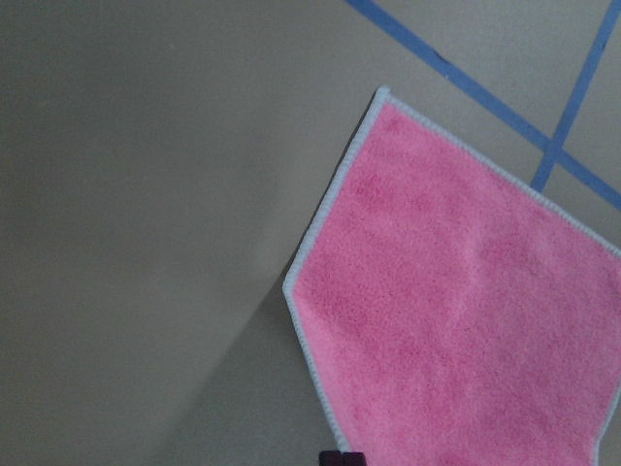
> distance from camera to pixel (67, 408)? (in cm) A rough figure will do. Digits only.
22
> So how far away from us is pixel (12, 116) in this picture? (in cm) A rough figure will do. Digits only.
21
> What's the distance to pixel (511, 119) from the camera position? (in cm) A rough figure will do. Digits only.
28
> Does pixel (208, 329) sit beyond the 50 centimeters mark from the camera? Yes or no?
No.
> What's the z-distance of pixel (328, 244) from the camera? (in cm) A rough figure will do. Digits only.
25
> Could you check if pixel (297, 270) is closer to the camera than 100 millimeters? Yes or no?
No.
